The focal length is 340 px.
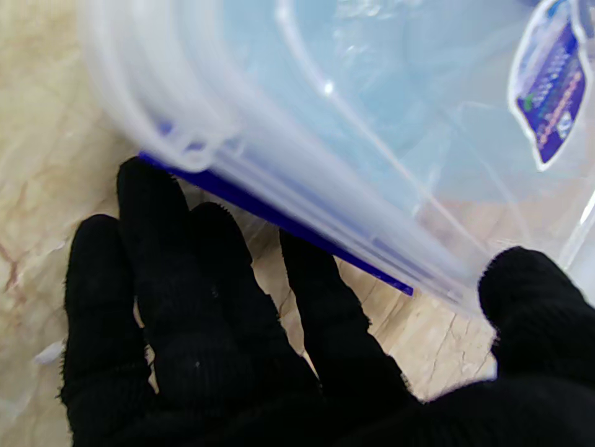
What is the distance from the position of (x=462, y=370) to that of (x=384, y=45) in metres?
0.310

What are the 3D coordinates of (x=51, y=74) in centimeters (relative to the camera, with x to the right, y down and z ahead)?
(-6.9, -4.2, 9.1)

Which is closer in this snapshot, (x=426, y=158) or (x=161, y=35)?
(x=161, y=35)

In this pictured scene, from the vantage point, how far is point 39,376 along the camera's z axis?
4.47 inches

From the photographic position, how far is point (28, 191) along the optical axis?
96 millimetres

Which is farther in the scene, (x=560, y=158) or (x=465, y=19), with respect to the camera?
(x=560, y=158)

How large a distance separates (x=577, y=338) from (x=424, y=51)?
0.485 feet

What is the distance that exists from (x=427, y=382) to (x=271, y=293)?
8.27 inches

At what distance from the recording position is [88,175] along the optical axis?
0.104 metres

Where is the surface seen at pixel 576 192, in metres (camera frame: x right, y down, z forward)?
(0.285, -0.032, 0.354)

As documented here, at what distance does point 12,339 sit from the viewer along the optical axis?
0.346 ft

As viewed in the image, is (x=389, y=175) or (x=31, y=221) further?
(x=389, y=175)

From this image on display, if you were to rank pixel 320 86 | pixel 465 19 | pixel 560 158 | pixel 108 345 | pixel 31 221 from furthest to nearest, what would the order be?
pixel 560 158
pixel 465 19
pixel 320 86
pixel 31 221
pixel 108 345

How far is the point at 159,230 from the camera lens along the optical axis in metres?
0.080

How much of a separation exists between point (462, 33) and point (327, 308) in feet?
0.530

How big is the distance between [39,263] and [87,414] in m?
0.058

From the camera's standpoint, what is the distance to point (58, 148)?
9.8cm

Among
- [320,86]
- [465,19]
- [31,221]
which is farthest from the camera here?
[465,19]

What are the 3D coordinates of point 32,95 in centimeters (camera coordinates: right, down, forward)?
(-7.4, -3.6, 9.0)

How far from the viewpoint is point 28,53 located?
87 millimetres

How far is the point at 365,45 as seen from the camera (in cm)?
14.8

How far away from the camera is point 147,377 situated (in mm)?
77

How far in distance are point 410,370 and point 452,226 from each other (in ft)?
0.397
